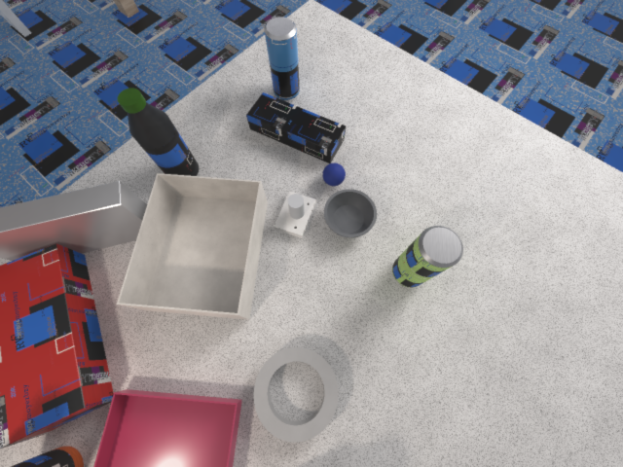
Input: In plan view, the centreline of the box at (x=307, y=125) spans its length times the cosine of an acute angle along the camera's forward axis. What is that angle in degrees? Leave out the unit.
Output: 62
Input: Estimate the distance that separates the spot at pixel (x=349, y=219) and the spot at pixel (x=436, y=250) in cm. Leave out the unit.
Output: 18
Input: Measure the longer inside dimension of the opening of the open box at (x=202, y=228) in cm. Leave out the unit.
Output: 19
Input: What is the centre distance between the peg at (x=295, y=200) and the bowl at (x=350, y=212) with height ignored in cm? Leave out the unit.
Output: 9
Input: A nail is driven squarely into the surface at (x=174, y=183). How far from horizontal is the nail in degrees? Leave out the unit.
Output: 0
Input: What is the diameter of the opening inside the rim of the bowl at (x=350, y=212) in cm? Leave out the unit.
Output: 8
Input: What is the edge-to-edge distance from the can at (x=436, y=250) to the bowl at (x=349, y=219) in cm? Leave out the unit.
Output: 6
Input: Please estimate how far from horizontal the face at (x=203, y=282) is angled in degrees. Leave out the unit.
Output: 0
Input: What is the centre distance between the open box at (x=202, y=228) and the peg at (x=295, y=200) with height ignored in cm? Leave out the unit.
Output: 16
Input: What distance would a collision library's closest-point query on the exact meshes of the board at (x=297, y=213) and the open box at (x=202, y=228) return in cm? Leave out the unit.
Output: 2
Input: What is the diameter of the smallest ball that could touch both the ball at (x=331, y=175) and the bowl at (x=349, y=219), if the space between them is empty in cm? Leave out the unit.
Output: 2
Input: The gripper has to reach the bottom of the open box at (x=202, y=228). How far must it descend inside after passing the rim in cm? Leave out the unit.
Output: 7
